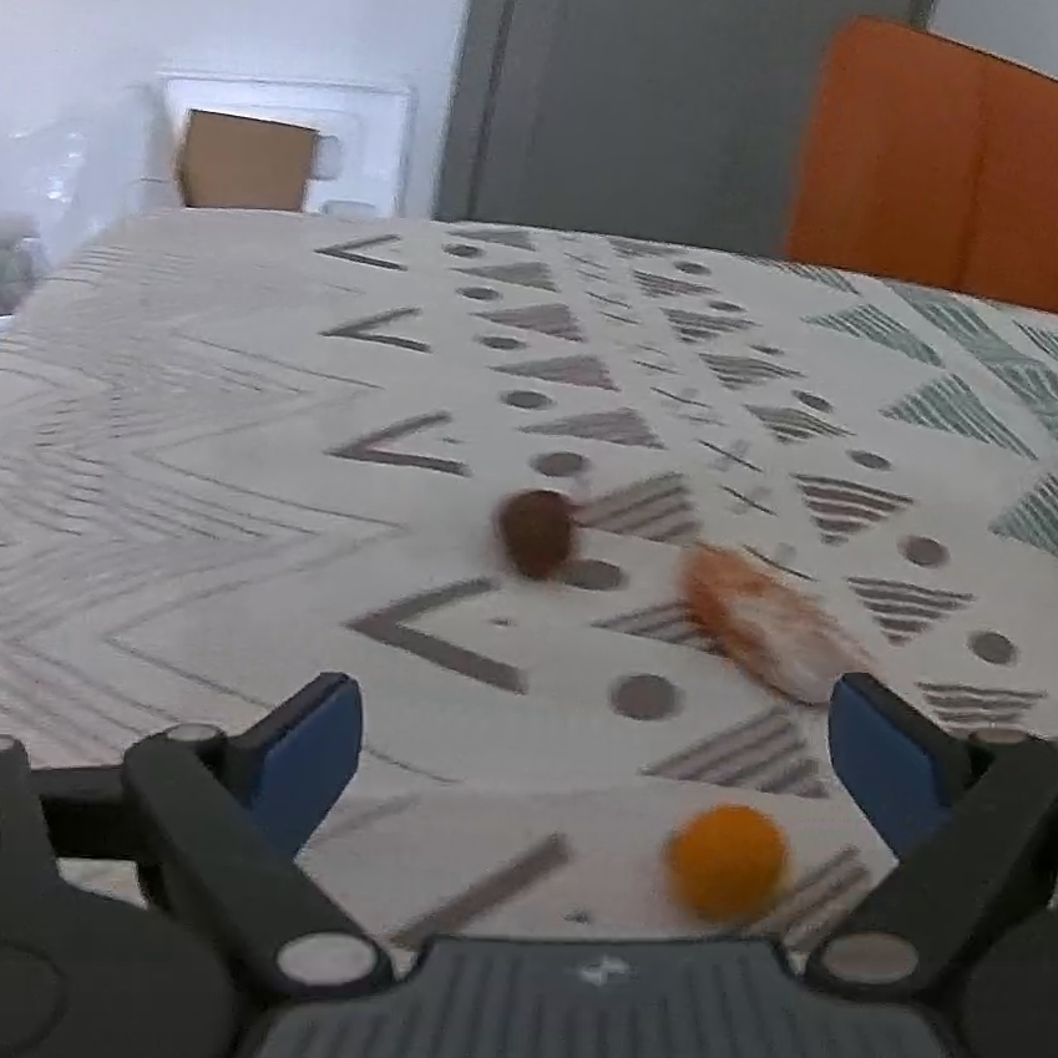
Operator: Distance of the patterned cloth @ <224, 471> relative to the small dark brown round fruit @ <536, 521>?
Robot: That's roughly 10 cm.
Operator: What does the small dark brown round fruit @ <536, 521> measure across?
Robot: Close to 2 cm.
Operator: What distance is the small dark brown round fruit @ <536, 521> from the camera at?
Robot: It's roughly 26 cm from the lens.
